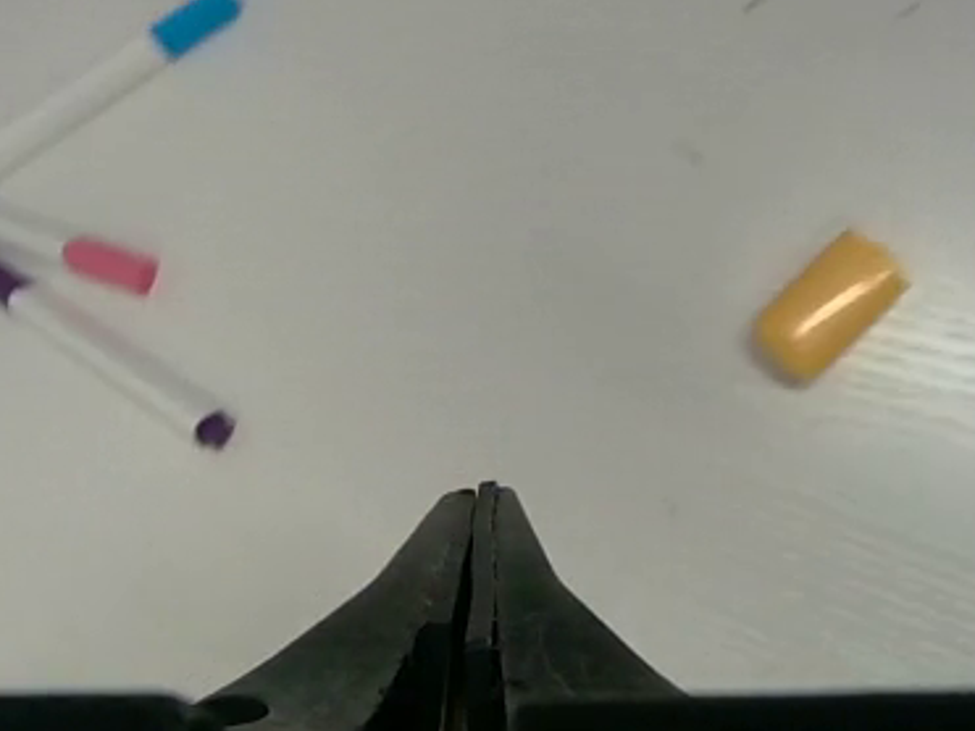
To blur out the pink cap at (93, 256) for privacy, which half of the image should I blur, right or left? left
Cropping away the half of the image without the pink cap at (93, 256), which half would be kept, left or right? left
